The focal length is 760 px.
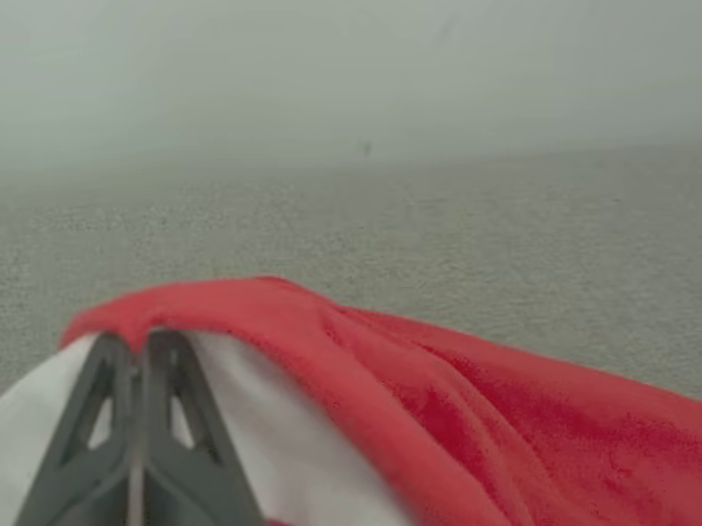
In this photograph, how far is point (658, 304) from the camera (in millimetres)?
354

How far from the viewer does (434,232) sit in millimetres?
363

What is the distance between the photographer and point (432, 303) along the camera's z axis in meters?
0.321

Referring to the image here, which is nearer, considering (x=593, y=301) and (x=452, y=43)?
(x=593, y=301)

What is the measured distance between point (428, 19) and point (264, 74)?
0.106 m

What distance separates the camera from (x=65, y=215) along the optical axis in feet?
1.050

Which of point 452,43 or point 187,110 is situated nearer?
point 187,110

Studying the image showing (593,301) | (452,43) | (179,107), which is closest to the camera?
(593,301)

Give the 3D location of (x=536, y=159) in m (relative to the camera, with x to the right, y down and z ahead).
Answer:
(0.094, -0.055, 0.447)

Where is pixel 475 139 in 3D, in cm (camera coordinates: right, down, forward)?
(8.5, -8.9, 59.1)

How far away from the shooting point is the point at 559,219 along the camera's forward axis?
392 millimetres

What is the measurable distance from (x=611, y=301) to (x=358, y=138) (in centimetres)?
24.8

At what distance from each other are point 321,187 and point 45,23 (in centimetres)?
18.4

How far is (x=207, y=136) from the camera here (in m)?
0.497

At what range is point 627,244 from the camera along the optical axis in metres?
0.385

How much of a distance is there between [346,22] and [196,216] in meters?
0.200

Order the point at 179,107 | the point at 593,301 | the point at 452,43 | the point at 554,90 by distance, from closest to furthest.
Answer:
the point at 593,301 → the point at 179,107 → the point at 452,43 → the point at 554,90

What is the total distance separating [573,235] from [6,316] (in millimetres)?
255

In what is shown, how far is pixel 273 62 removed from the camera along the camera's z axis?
479mm

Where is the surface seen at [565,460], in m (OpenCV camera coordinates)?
(0.065, 0.063, 0.265)

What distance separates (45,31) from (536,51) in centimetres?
32.5

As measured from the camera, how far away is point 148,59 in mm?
440

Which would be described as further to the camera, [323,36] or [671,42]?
[671,42]
